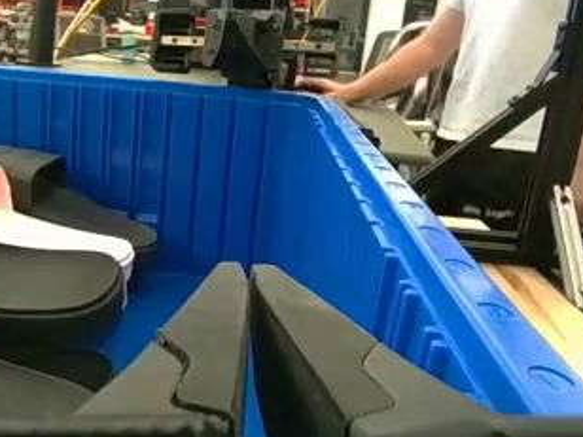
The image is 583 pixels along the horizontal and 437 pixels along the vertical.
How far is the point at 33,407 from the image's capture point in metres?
0.305

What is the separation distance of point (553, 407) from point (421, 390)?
0.310ft

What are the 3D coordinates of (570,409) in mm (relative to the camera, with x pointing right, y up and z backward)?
(60, -42, -147)

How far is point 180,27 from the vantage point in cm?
60.0

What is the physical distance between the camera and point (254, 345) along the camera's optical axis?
0.313 ft

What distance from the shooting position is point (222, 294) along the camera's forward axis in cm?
9.1

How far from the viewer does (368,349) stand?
7.5 centimetres

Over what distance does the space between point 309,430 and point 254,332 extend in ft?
0.078

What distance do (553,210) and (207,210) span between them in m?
0.442

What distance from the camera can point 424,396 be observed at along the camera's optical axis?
65 millimetres

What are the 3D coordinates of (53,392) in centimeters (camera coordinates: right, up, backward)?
(-12.8, -9.4, -32.0)

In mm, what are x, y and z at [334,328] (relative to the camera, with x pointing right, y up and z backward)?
(5, -14, -81)

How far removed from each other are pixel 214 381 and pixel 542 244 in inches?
32.12

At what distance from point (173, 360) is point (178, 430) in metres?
0.036

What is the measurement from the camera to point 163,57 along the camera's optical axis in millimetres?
610

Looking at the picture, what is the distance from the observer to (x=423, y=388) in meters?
0.067

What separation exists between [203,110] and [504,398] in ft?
1.511

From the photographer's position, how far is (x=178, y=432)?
3.5 cm
